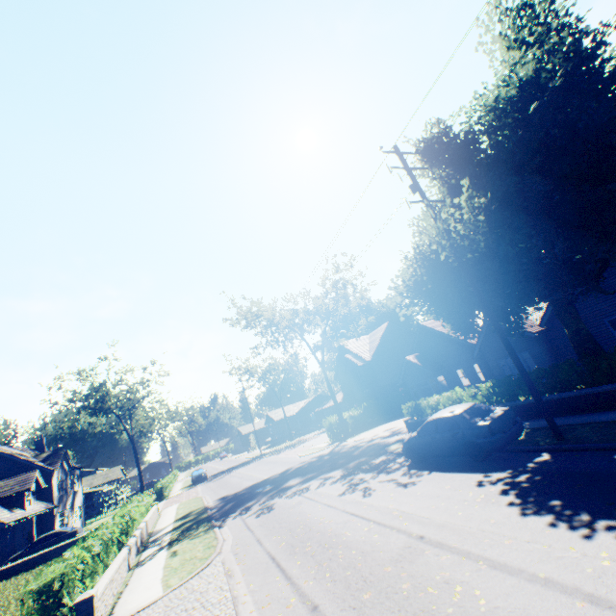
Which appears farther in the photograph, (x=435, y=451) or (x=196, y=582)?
(x=435, y=451)

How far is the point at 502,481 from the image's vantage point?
321 inches

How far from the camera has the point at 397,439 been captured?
19500 mm

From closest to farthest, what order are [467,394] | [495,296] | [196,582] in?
1. [196,582]
2. [495,296]
3. [467,394]

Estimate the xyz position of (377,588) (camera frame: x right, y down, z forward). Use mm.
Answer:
(1275, 5128, 5629)

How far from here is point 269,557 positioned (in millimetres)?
8695

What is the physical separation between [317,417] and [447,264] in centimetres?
5849

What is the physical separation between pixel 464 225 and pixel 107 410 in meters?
53.7

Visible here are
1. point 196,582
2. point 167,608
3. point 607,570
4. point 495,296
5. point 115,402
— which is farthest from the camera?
point 115,402

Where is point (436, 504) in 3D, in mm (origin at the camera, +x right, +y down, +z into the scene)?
(3426, 5247, 8211)

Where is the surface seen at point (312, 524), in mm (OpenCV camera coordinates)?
(142, 7109, 10133)

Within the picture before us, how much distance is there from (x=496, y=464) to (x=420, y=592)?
5.93 meters

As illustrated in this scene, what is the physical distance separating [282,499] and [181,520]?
8.06 meters

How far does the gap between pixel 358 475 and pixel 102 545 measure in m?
10.1

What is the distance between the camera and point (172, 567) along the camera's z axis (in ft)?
34.9

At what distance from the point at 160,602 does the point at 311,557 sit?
444cm

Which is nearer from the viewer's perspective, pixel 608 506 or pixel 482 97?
pixel 608 506

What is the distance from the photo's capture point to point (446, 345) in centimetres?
2847

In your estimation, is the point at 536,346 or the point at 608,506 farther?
the point at 536,346

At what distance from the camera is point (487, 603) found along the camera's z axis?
4410 millimetres

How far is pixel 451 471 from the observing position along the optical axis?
10.4m

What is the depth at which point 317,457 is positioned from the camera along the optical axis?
79.8 ft

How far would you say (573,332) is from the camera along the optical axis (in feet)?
43.3
